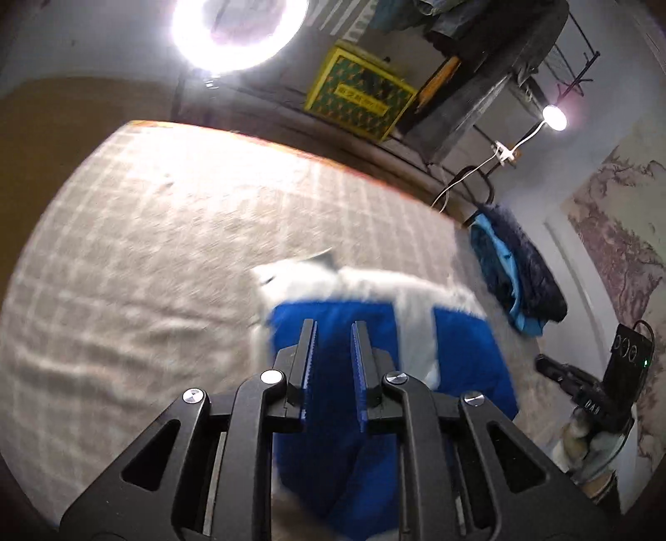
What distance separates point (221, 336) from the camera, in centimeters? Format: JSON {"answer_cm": 22.9}
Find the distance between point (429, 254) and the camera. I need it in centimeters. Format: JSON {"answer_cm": 47.9}
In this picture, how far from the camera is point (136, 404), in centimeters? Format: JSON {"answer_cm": 14.0}
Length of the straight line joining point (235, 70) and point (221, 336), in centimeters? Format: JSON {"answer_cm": 54.5}
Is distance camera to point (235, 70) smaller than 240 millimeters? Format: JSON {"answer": false}
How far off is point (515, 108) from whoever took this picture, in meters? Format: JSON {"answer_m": 1.028}
